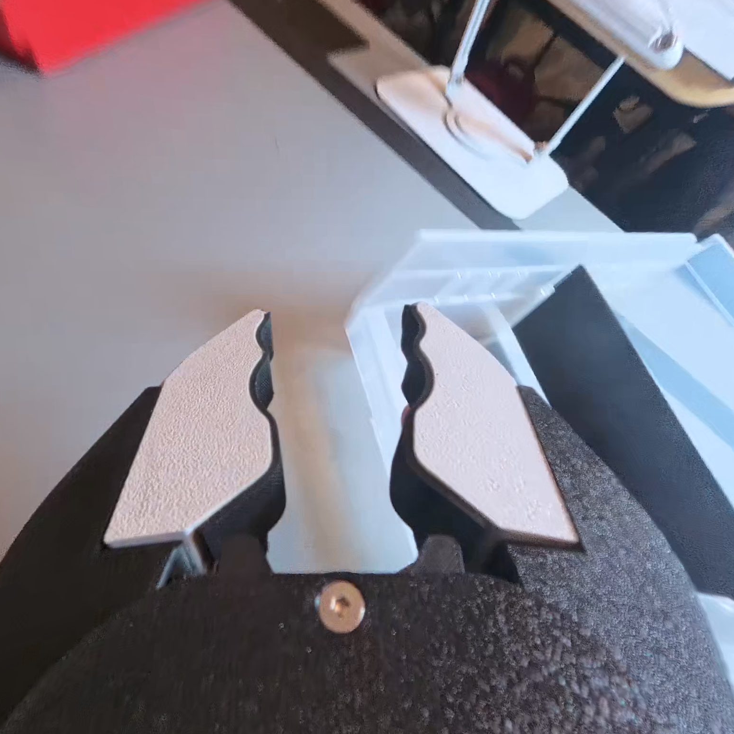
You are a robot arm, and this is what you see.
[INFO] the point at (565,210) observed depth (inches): 17.7
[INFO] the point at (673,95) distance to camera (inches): 11.8
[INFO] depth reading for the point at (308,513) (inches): 8.4
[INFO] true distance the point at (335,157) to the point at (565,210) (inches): 11.1
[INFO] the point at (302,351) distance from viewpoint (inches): 9.8
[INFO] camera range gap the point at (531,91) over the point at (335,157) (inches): 52.2
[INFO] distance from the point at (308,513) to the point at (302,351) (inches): 3.8
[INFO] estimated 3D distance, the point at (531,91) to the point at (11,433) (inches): 84.8
